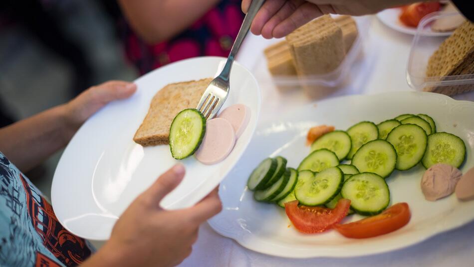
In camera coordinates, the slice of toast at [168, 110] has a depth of 23 in.
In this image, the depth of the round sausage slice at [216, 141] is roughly 20 in.
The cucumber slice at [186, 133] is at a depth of 20 in.
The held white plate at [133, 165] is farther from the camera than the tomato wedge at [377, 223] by 4 in.
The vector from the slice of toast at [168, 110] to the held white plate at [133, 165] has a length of 3 in.
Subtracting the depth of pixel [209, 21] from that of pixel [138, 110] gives -8 in.
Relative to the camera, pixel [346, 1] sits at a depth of 20 in.
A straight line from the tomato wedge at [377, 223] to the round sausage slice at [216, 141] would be 6 in long.
